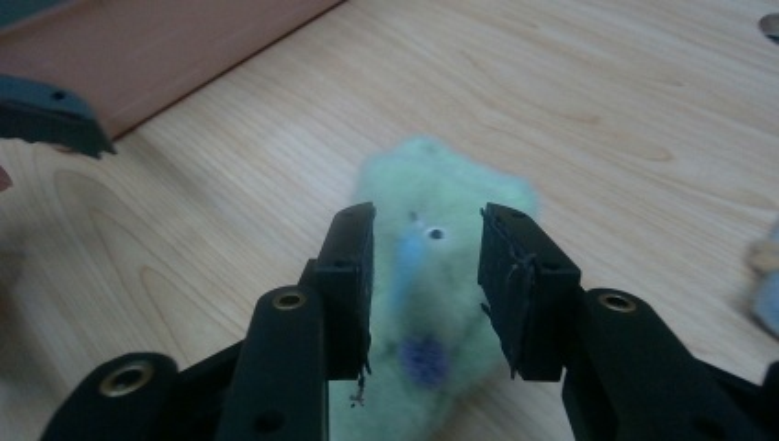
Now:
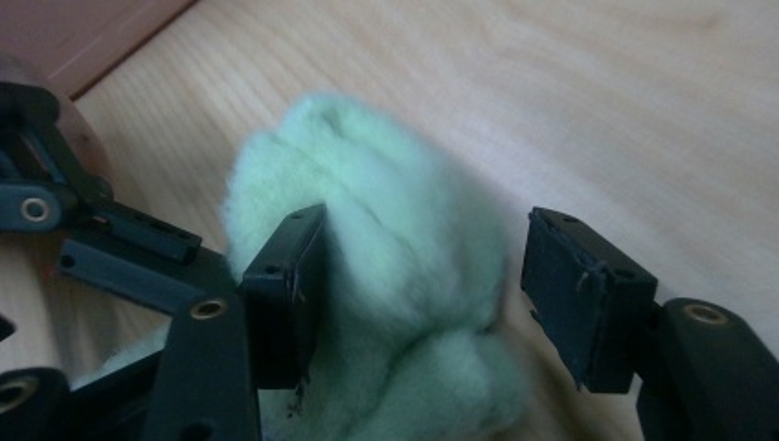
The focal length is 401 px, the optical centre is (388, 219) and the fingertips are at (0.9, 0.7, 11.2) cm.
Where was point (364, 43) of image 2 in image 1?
[389, 115]
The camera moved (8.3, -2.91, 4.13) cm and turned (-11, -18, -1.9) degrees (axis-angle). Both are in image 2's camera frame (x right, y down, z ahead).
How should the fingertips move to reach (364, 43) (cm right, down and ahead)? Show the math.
Same point in image 1: (389, 115)
Lens distortion: small
Corrected for the turn = (389, 115) rotated by (11, 18, 1.9) degrees = (530, 20)
Disparity in x = 530 - 364 = 166 px
Pixels from centre = 530 - 388 = 142 px
Depth = (focal length × move right - pixels from centre × move ahead) / disparity = (401 × 8.3 - 142 × 4.13) / 166 = (3328.3 - 586.46) / 166 = 2741.84 / 166 = 16.5 cm
Right of the camera = (x - centre x) × depth / focal length = (364 - 388) × 16.5 / 401 = -1.0 cm
Down from the camera = (y - centre y) × depth / focal length = (43 - 219) × 16.5 / 401 = -7.2 cm
From the fingertips = (right, down, depth) - fingertips = (-1.0, -7.2, 16.5) - (0.9, 0.7, 11.2) = (-1.9, -7.9, 5.3) cm
Between the fingers? no
